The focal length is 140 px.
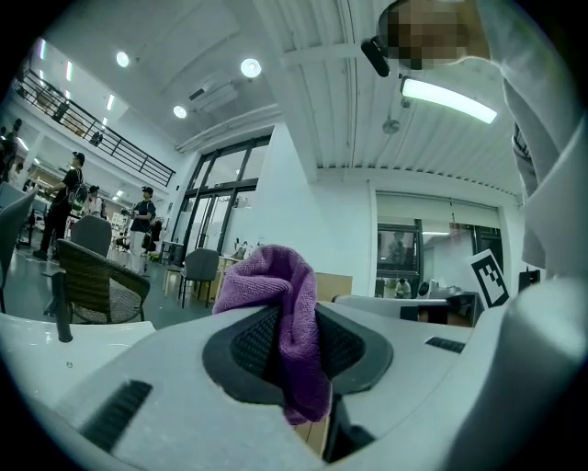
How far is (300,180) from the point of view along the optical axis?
269.3cm

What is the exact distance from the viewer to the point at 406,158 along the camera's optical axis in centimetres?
176.7

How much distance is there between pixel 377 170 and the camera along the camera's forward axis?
2.202 metres

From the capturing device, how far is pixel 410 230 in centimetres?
207.1

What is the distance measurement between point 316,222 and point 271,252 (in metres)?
2.324

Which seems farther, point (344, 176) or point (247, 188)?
point (247, 188)

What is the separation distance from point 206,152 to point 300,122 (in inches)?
196.59

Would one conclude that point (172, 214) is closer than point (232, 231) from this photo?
No

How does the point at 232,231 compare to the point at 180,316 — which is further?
the point at 232,231

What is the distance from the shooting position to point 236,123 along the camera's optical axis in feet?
11.986

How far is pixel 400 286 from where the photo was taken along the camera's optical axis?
1925 millimetres

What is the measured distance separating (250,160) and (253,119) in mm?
1395

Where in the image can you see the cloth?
[299,339]

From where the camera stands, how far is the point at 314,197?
8.255 feet

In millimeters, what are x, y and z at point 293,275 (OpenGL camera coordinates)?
(0, -33, -105)

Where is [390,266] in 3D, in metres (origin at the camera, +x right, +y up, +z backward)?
(1.682, -0.581, -2.062)

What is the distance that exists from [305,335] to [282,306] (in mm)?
26

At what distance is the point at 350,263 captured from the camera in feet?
6.748
